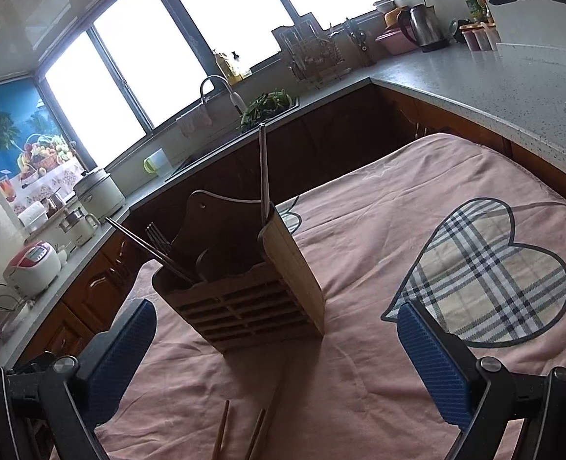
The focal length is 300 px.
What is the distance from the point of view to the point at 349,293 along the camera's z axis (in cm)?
34.4

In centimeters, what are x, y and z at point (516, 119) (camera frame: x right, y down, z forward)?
(35.6, -16.0, 33.1)

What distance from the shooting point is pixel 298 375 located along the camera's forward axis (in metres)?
0.283

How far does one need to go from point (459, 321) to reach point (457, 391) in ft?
0.672

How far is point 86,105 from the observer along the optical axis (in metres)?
1.924

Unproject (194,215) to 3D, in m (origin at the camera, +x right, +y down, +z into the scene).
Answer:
(-0.097, -0.016, 0.322)

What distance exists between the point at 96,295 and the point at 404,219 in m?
1.281

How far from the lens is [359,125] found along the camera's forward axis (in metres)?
1.251

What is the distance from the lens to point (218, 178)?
1420 millimetres

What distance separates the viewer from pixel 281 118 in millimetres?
1253

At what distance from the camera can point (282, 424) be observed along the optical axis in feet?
0.786

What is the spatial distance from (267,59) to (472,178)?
5.560ft

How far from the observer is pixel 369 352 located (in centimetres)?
26.4

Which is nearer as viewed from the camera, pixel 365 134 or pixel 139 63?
pixel 365 134

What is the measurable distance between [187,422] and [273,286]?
0.197 meters

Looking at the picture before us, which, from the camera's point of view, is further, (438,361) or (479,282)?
(479,282)

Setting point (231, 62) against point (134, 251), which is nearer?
point (134, 251)
